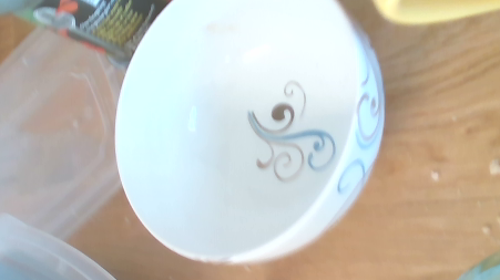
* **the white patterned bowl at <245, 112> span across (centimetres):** 13.7
